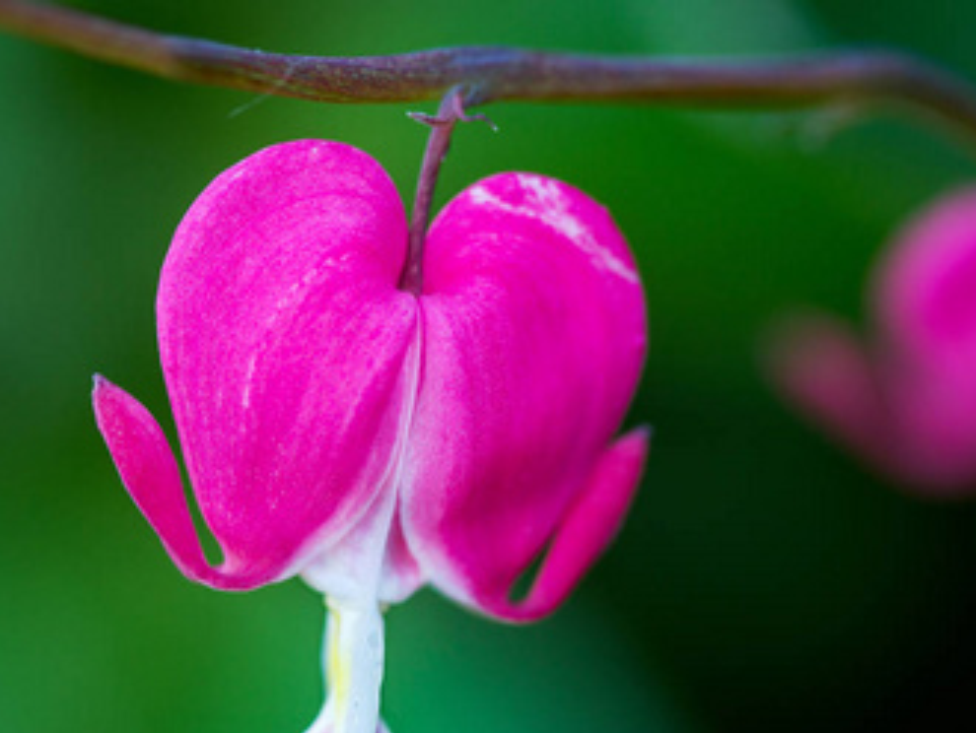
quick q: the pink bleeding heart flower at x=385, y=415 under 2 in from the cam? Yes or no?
no
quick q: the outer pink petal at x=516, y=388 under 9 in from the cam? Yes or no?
yes
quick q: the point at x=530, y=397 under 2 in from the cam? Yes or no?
no
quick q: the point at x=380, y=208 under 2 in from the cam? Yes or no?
no
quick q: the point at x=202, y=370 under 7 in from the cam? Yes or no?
yes
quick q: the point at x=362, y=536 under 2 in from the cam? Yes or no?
no
